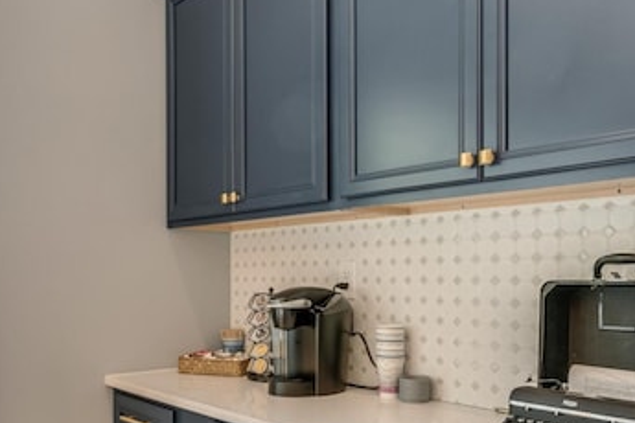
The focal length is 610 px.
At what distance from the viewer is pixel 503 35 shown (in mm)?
1472

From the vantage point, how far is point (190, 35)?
2.41 meters

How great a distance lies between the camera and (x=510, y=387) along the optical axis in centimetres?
169

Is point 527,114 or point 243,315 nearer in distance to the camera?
point 527,114

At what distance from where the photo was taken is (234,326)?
263 centimetres

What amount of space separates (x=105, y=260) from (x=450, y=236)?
1.26m

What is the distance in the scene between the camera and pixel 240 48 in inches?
85.4

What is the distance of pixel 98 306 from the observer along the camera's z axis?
2.23 metres

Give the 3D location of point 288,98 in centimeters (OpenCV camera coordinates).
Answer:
(-10, -35, 198)

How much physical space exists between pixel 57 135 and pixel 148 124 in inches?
14.7

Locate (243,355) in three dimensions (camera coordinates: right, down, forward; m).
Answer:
(-0.29, 0.57, 2.36)

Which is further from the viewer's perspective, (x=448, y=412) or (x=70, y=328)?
(x=70, y=328)

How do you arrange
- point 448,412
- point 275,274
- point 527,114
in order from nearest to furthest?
point 527,114 → point 448,412 → point 275,274

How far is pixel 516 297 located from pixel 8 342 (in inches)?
64.6

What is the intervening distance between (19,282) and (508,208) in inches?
63.2

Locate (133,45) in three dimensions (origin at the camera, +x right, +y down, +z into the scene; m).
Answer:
(-0.73, -0.64, 2.44)

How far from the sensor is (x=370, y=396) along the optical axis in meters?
1.92

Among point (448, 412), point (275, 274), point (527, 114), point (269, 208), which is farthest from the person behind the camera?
point (275, 274)

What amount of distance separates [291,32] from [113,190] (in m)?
0.90

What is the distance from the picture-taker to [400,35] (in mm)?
1685

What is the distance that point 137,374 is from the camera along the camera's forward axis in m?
2.27

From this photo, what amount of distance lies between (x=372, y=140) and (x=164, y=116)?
111cm

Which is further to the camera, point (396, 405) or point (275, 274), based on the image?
point (275, 274)
